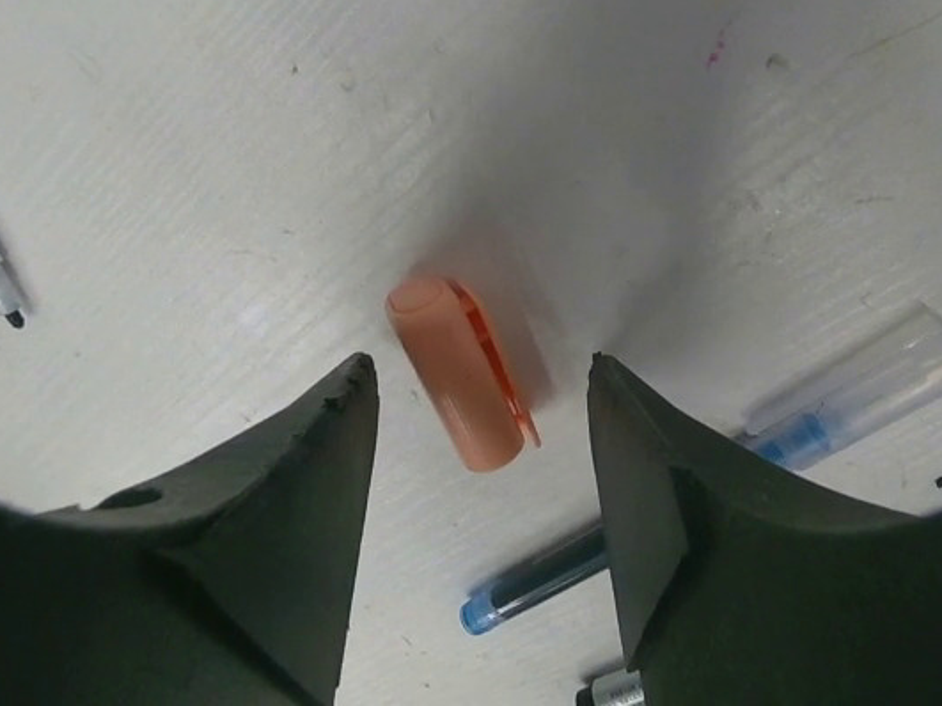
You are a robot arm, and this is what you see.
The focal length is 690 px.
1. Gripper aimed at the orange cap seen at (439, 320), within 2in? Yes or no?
yes
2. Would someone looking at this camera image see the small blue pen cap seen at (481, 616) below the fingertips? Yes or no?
yes
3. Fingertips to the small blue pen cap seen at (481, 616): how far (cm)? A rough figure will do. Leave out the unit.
8
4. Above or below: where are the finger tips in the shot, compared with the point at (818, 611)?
above
